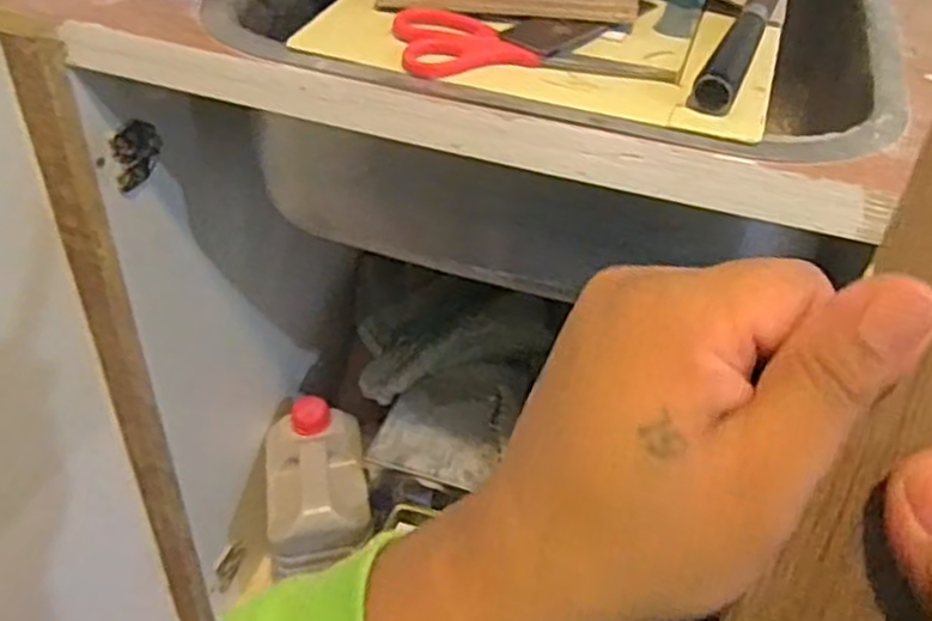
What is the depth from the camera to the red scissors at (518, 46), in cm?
53.6
